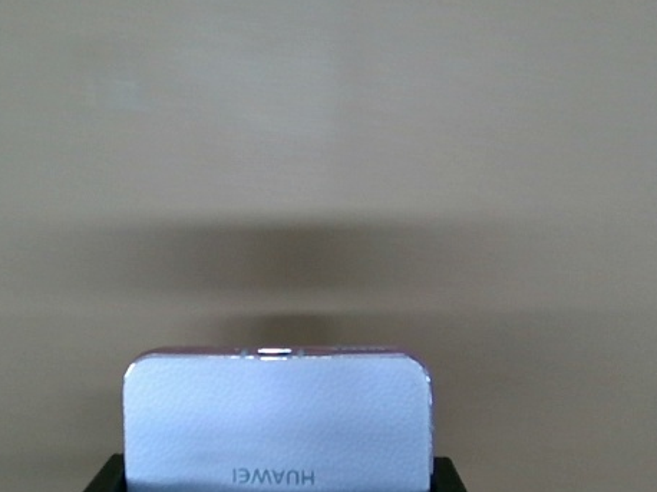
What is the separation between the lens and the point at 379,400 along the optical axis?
127 mm

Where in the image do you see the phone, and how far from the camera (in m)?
(279,416), 0.127 m

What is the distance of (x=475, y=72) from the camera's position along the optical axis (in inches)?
8.80

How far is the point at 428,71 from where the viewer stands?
8.76 inches

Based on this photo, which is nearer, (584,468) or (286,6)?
(286,6)

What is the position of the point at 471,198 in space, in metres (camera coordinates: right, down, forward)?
(0.059, -0.019, 0.231)

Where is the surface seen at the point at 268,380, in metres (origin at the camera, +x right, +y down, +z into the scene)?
(-0.014, 0.031, 0.127)

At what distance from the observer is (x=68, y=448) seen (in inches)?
9.42

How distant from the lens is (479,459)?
0.819 feet

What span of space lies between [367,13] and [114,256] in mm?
141

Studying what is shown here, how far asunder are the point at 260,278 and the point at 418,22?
0.393ft

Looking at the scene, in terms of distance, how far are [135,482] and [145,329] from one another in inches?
4.42

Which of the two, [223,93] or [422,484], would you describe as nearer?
[422,484]

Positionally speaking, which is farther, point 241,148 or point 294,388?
point 241,148

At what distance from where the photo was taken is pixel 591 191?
0.233 meters

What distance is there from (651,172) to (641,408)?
105 mm

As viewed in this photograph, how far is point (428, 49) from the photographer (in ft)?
0.726

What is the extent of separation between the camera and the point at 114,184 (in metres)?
0.223
